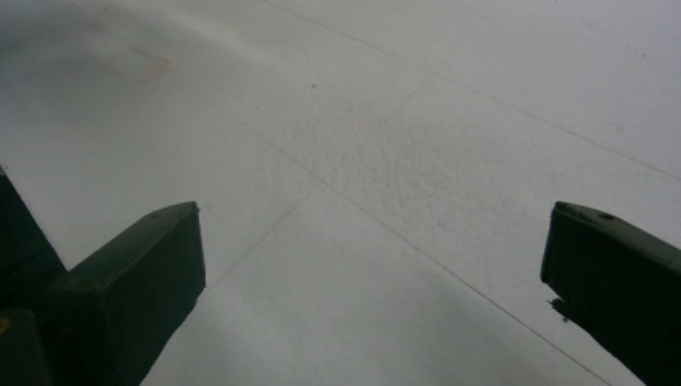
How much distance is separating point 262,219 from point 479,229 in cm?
9.9

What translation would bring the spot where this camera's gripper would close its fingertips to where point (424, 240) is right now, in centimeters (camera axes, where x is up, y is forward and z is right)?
(-1.4, 3.9, 2.8)

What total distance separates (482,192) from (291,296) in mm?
98

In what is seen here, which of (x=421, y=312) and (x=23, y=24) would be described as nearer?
(x=421, y=312)

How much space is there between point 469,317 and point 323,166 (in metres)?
0.096

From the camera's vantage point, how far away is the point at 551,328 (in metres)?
0.129

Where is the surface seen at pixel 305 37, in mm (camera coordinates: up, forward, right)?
(105, 235, -23)

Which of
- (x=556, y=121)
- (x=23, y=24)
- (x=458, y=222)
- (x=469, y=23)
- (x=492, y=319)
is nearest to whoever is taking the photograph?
(x=492, y=319)

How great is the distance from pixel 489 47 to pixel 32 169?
0.912 feet

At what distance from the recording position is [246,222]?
0.166m

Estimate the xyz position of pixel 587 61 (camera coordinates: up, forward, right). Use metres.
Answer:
(0.074, 0.196, 0.140)

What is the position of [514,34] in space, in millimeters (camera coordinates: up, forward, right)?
(97, 214, 108)

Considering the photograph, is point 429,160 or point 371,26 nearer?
point 429,160

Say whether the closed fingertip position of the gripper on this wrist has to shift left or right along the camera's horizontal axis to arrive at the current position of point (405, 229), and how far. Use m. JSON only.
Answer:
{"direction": "right", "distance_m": 0.020}

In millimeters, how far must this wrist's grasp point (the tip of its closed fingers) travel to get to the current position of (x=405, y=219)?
50

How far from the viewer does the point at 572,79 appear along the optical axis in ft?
0.624

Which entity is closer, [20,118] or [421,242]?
[421,242]

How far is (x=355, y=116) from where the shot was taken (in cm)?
19.4

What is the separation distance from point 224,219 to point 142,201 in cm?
4.8

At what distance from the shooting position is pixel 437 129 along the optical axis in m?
0.182

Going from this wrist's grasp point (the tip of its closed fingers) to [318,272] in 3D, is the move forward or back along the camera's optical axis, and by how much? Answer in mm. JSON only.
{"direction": "forward", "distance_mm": 37}

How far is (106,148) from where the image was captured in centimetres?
20.3

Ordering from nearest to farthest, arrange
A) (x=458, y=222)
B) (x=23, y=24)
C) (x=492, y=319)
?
(x=492, y=319)
(x=458, y=222)
(x=23, y=24)

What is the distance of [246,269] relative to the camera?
0.154m

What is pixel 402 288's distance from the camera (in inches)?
5.60

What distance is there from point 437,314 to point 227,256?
0.094 m

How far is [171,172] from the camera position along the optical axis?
0.188m
